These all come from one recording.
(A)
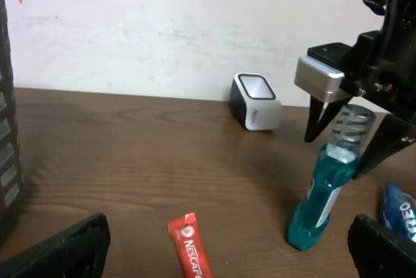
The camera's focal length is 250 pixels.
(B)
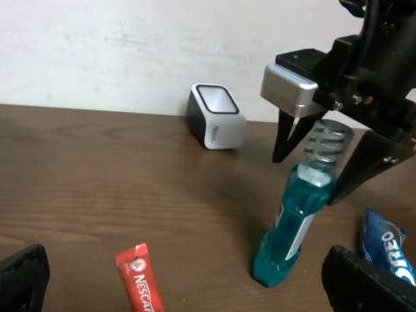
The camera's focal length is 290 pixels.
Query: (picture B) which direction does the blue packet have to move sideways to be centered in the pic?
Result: left
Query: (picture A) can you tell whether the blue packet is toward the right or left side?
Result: right
